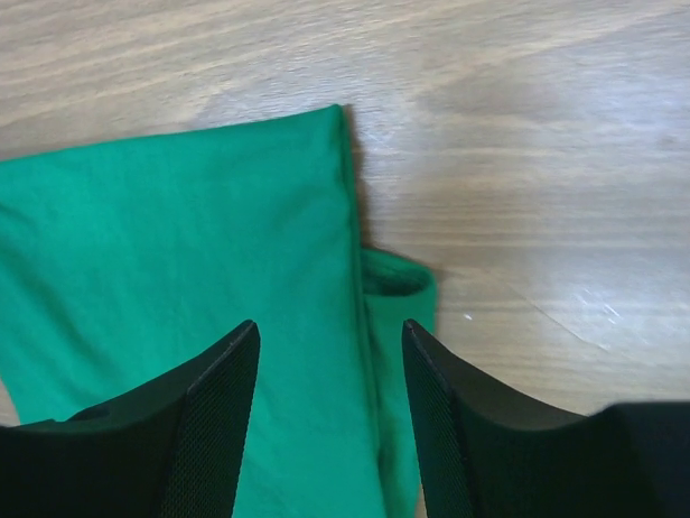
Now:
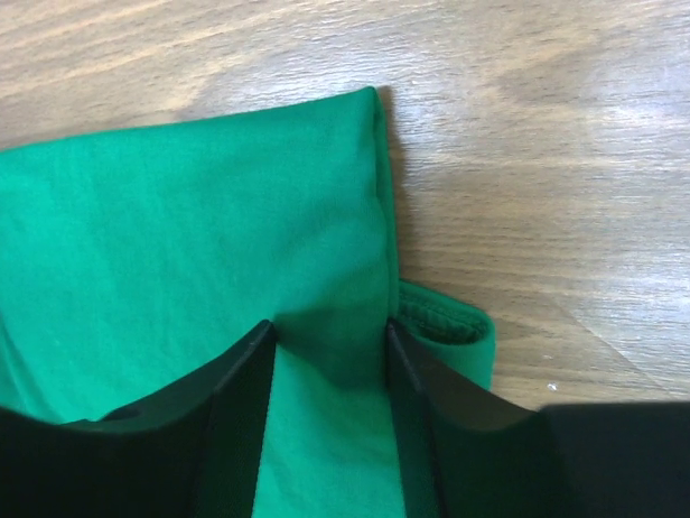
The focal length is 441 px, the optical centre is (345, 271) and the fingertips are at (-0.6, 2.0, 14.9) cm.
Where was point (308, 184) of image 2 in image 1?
[292, 174]
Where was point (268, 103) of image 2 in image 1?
[256, 115]
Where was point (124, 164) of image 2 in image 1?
[151, 161]
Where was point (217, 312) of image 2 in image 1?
[221, 278]
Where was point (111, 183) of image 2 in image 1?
[139, 177]
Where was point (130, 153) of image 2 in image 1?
[156, 152]
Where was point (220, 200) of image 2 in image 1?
[225, 188]
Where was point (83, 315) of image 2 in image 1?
[107, 287]
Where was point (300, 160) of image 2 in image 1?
[286, 157]
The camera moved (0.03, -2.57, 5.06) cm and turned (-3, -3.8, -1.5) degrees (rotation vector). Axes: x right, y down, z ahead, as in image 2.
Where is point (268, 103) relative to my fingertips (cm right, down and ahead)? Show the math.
Same point in image 1: (256, 115)
Lens distortion: small
Corrected for the turn = (256, 115) rotated by (3, 3.8, 1.5) degrees = (289, 88)
Disparity in x = 289 - 268 = 21 px
Pixels from centre = 289 - 345 = -56 px
Depth = (focal length * move right - pixels from centre * move ahead) / disparity = (441 * 0.03 - (-56) * 5.06) / 21 = (13.23 - (-283.36)) / 21 = 296.59 / 21 = 14.1 cm
Right of the camera = (x - centre x) * depth / focal length = (268 - 345) * 14.1 / 441 = -2.5 cm
Down from the camera = (y - centre y) * depth / focal length = (103 - 271) * 14.1 / 441 = -5.4 cm
Offset = (right, down, depth) - fingertips = (-2.5, -5.4, 14.1) - (-0.6, 2.0, 14.9) = (-1.9, -7.4, -0.8) cm
Between the fingers? no
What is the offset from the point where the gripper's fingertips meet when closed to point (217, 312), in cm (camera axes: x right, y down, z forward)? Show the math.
Same point in image 1: (221, 278)
Lens distortion: small
Corrected for the turn = (221, 278) rotated by (3, 3.8, 1.5) degrees = (252, 252)
Disparity in y = 252 - 312 = -60 px
Pixels from centre = 252 - 271 = -19 px
Depth = (focal length * move down - pixels from centre * move ahead) / disparity = (441 * (-2.57) - (-19) * 5.06) / (-60) = (-1133.37 - (-96.14)) / (-60) = -1037.23 / (-60) = 17.3 cm
Right of the camera = (x - centre x) * depth / focal length = (217 - 345) * 17.3 / 441 = -5.0 cm
Down from the camera = (y - centre y) * depth / focal length = (312 - 271) * 17.3 / 441 = 1.6 cm
Offset = (right, down, depth) - fingertips = (-5.0, 1.6, 17.3) - (-0.6, 2.0, 14.9) = (-4.4, -0.4, 2.4) cm
Between the fingers? no
